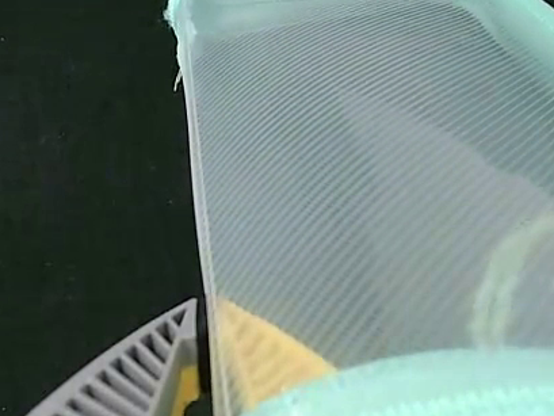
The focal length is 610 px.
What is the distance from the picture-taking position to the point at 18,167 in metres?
0.198

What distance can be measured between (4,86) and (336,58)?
10.9cm

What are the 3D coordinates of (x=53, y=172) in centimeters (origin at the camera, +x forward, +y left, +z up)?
(19.9, 7.3, 1.2)

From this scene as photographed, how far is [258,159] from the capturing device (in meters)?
0.175

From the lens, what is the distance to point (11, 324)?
0.641 feet

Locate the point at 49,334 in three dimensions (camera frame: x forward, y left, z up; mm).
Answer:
(196, 74, -41)

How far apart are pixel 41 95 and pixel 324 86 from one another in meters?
0.093

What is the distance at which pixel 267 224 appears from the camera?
168 millimetres

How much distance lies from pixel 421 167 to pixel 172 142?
80mm

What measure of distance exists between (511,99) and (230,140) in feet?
0.269

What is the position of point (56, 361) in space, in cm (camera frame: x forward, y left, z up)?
(19.5, 7.1, -4.9)

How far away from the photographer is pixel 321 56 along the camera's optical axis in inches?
7.34

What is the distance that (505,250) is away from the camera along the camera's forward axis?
16.9 cm

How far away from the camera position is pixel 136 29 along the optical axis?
0.670 ft

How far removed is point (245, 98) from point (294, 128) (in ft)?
0.056

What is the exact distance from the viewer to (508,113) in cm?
18.3

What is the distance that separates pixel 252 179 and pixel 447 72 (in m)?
0.066

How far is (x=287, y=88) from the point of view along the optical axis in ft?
0.598
